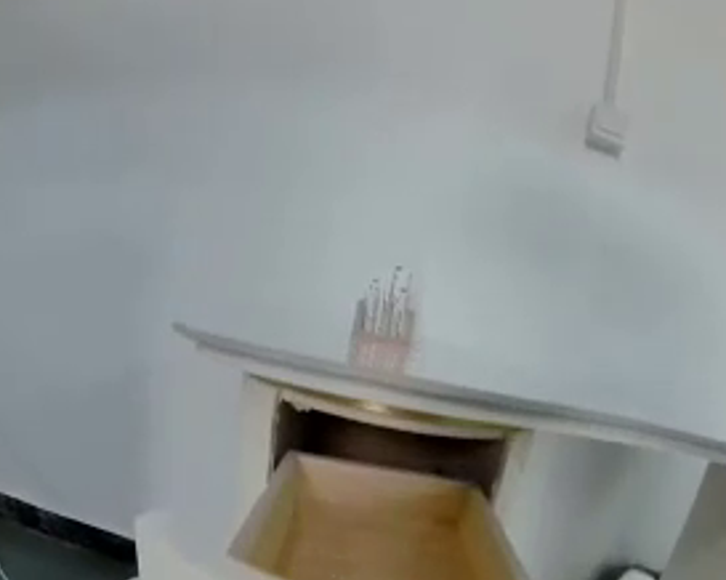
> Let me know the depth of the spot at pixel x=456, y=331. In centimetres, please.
about 88.5 cm
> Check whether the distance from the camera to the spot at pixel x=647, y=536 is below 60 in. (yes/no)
yes
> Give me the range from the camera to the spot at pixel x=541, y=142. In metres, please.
about 0.910 m
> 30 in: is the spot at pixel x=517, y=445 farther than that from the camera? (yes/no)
no
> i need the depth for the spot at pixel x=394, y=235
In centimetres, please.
about 92.6 cm
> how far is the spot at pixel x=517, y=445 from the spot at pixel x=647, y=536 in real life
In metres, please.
about 0.877 m
